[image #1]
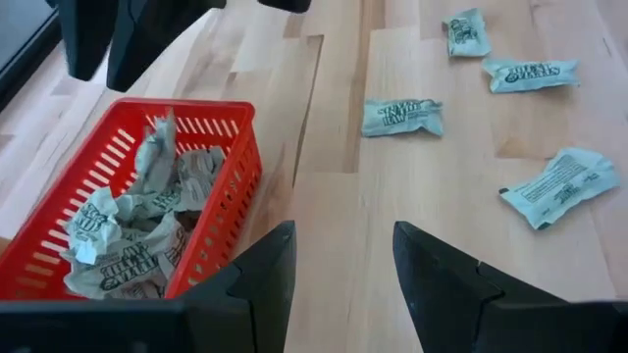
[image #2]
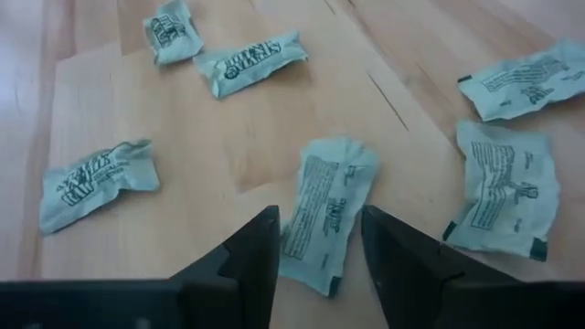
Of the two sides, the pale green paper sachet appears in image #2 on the left.
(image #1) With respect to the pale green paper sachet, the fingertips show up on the left side of the frame.
